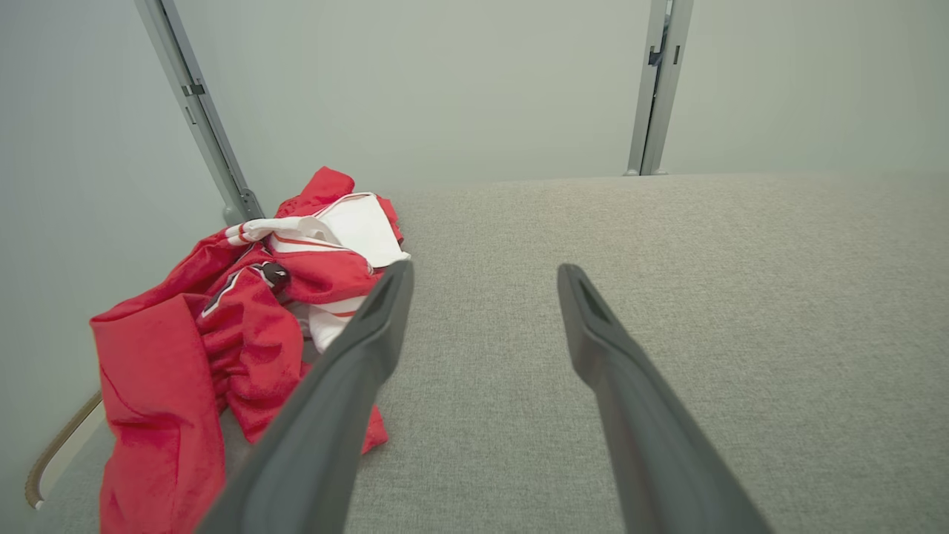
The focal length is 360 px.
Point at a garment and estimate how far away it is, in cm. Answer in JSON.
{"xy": [199, 342], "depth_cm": 22.1}
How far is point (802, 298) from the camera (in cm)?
27.4
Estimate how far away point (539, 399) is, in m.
0.231
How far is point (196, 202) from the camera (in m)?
0.728
